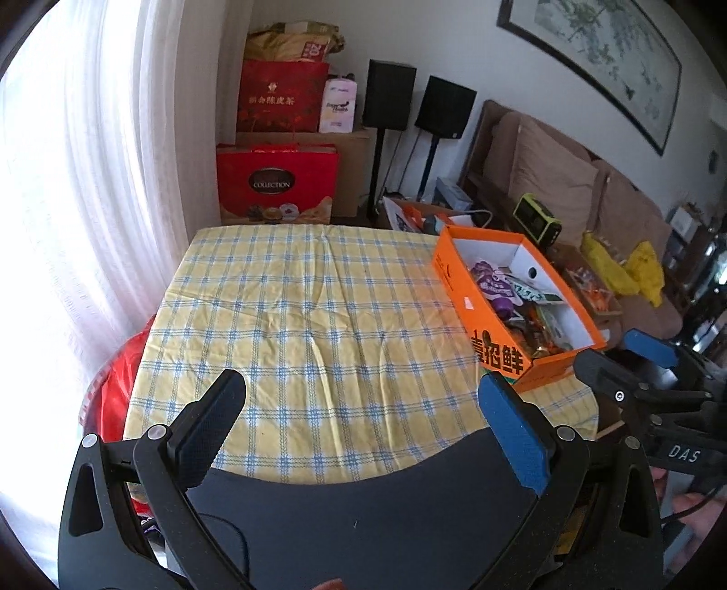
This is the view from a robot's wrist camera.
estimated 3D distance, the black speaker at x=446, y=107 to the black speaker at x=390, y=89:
24.6cm
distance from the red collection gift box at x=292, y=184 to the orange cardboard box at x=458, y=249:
44.8cm
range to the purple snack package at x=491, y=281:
35.4cm
